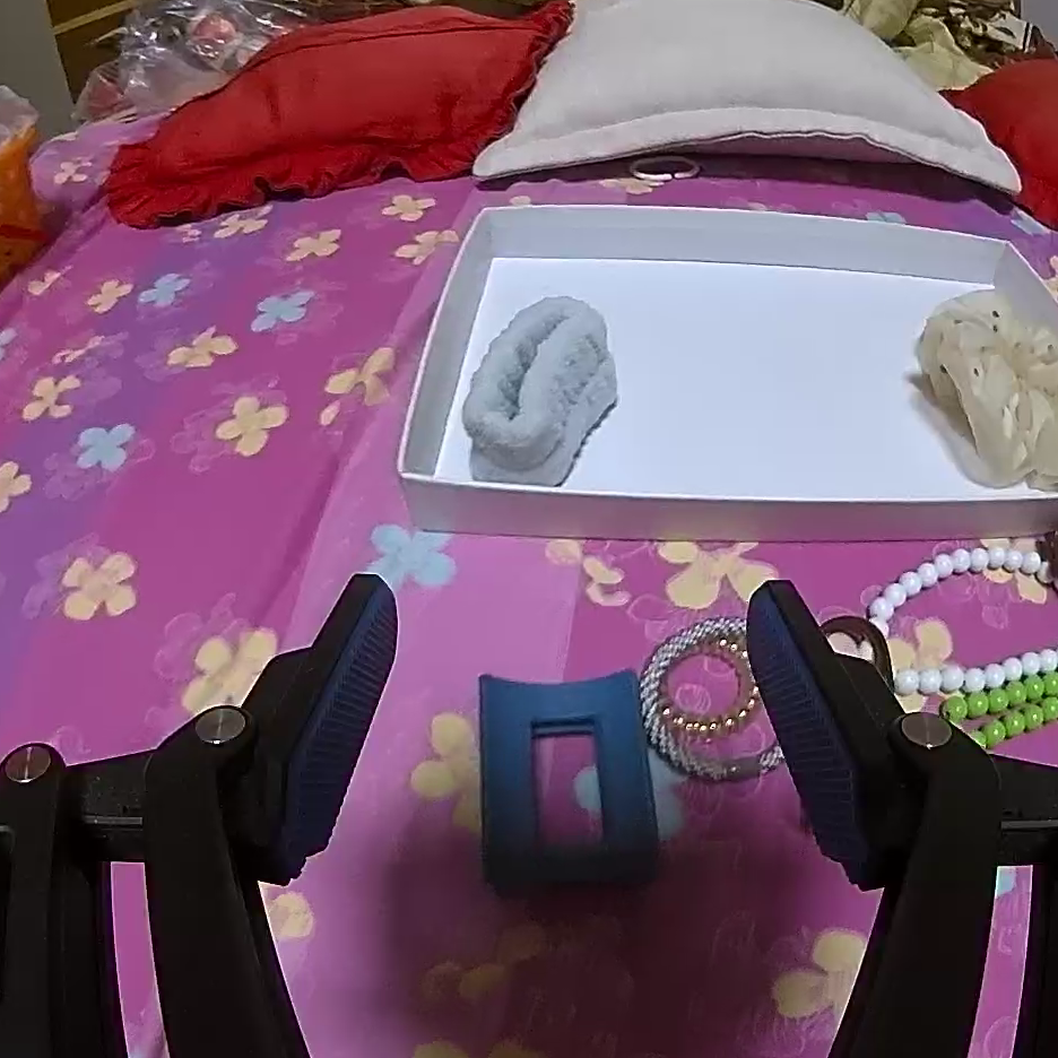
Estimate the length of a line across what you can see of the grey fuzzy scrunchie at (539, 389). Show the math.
Actual size ≈ 5.5 cm
Opposite edges: (482, 359), (592, 430)
Apparent size = sqrt((592 - 482)^2 + (430 - 359)^2) = 131 px
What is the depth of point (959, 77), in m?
0.84
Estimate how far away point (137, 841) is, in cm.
6.0
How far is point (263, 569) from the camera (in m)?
0.26
